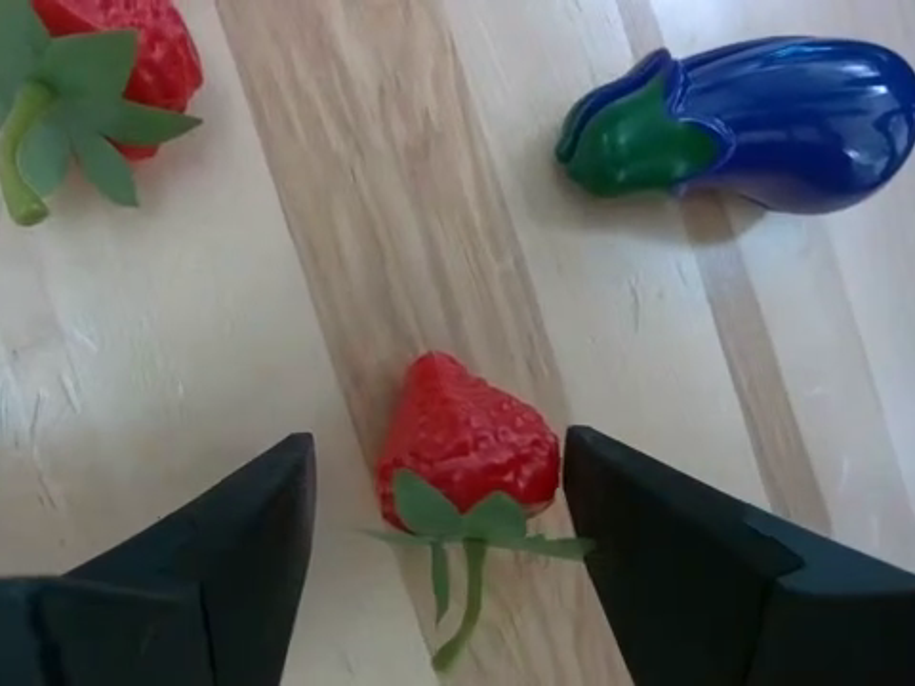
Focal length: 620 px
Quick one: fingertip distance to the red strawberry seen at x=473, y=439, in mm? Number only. 15
